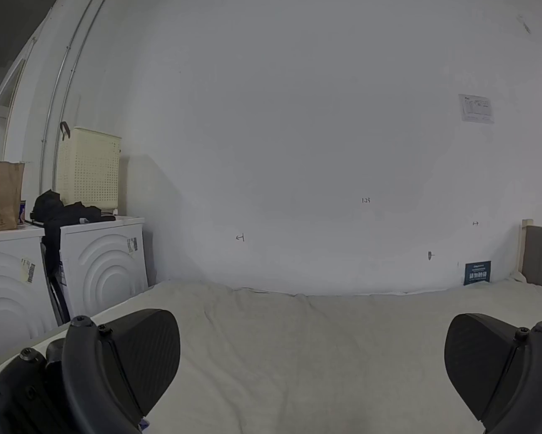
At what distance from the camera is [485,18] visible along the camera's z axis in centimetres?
71.7

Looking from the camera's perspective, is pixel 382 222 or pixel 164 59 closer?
pixel 382 222

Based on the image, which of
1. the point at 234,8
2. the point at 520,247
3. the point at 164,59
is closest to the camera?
the point at 520,247

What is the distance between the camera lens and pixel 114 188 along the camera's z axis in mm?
1324

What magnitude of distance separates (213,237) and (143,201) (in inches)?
22.68

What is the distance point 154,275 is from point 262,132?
1.139m

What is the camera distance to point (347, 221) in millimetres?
1107

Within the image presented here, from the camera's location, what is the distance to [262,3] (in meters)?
1.137

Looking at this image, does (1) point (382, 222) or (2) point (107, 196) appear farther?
(2) point (107, 196)

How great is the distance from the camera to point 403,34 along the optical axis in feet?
3.047

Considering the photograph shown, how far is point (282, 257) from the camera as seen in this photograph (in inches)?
47.52

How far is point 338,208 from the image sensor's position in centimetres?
111.5

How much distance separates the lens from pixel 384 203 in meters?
1.052

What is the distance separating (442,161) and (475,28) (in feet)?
3.352

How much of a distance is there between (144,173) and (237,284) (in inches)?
36.37

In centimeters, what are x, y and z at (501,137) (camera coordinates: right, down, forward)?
(125.5, -42.1, 82.6)

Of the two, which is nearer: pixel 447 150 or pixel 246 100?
pixel 447 150

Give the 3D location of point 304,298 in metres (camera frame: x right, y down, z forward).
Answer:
(0.141, 0.377, 1.046)

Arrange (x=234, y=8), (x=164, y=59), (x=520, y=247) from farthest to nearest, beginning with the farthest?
(x=164, y=59) → (x=234, y=8) → (x=520, y=247)

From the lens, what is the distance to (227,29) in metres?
1.213

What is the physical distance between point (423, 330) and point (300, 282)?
25.77 inches

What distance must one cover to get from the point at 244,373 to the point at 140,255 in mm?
1016

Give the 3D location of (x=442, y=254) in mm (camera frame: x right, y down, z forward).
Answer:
(854, 213, 984)
